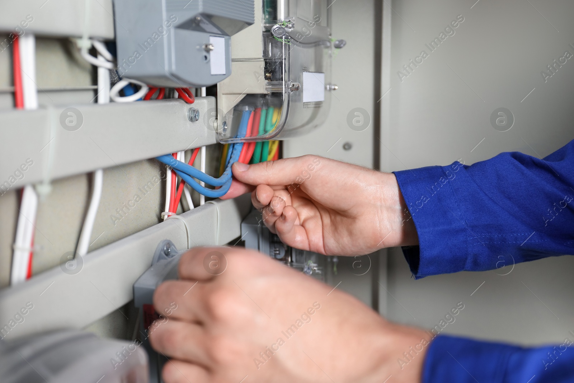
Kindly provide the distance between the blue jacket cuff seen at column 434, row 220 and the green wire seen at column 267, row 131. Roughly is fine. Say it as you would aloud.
Twenty-two centimetres.
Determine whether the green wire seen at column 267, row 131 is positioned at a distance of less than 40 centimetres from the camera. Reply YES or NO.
NO.
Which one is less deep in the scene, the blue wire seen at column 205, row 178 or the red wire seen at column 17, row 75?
The red wire.
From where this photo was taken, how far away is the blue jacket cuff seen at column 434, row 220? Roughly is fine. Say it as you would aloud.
Sixty-six centimetres.
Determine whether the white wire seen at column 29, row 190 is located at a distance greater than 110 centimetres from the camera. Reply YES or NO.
NO.
